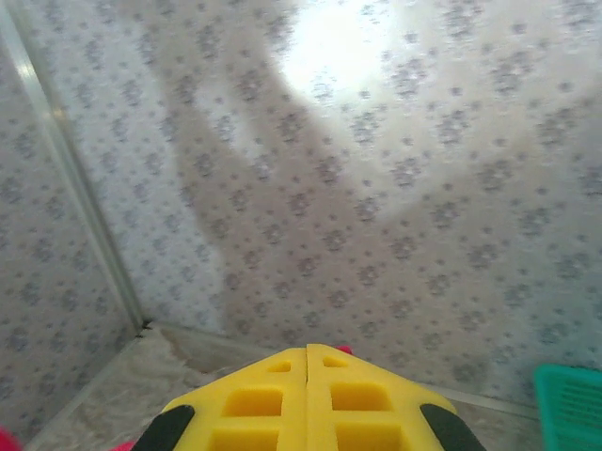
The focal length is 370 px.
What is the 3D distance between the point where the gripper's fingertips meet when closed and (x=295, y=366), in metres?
0.015

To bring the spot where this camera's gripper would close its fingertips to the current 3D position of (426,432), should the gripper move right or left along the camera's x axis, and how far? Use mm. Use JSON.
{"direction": "right", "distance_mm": 18}

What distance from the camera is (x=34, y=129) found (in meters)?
0.689

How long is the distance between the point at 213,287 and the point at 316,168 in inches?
15.40

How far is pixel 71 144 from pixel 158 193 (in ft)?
0.684

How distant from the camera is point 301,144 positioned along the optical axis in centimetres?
56.4

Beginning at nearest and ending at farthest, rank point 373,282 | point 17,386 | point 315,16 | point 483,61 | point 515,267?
point 483,61
point 315,16
point 515,267
point 373,282
point 17,386

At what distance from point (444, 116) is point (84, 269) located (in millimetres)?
788

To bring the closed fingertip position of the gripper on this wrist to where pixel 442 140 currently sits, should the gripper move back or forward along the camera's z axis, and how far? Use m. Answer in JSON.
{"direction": "forward", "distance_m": 0.395}

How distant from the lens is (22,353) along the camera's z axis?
0.703 m

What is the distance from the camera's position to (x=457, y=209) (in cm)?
52.8

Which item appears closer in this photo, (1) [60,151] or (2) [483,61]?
(2) [483,61]

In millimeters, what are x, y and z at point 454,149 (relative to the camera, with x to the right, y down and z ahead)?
(204, -102, 488)

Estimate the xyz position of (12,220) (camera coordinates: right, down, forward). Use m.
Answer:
(-0.532, -0.010, 0.668)

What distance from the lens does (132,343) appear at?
88.1cm

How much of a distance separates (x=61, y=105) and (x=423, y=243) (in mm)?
717

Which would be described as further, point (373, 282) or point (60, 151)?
point (60, 151)

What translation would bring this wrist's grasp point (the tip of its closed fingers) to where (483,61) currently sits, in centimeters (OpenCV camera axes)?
(21.3, -23.0, 33.6)

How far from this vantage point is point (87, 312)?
830mm

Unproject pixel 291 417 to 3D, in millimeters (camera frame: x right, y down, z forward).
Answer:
(-2, 32, 60)

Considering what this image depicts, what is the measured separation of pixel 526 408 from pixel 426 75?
58.9 cm

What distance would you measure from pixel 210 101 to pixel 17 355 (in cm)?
60.8

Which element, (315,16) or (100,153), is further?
(100,153)

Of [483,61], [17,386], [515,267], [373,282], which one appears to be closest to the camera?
[483,61]

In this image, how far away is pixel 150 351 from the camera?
2.769ft

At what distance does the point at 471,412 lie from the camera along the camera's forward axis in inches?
25.23

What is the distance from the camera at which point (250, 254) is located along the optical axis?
71.6 cm
